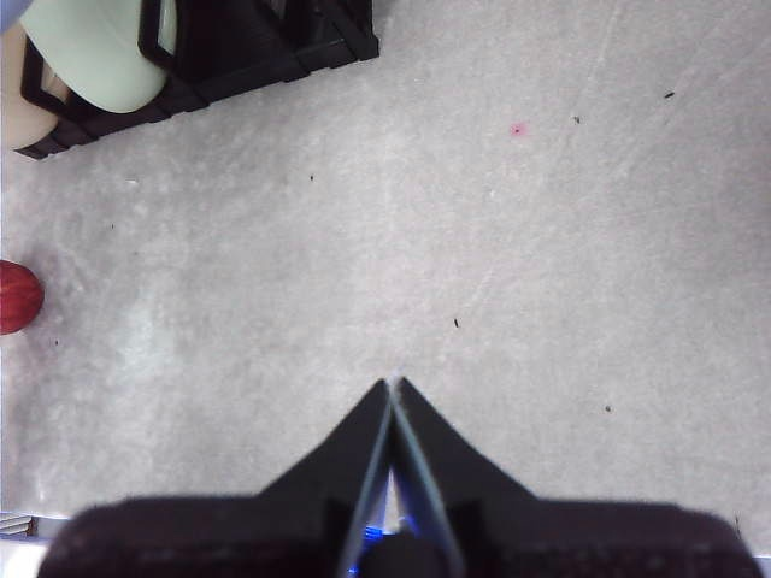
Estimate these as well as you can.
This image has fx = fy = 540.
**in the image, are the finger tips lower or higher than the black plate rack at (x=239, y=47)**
lower

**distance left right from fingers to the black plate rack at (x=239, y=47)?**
130 mm left

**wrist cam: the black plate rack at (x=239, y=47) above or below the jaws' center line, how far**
95 mm up

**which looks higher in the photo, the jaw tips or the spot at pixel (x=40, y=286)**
the spot at pixel (x=40, y=286)

